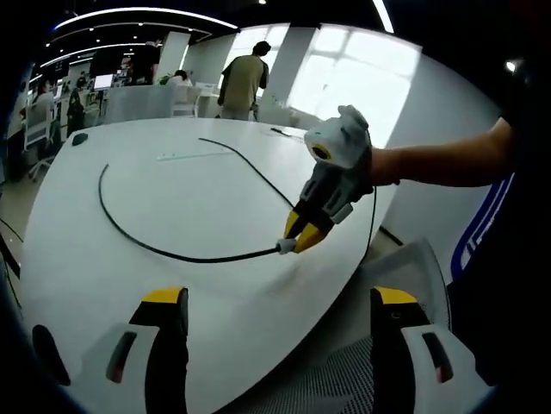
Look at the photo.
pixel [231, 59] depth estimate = 342.2 centimetres
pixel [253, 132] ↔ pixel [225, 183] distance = 72.6 centimetres
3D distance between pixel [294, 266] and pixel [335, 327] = 13.5 centimetres
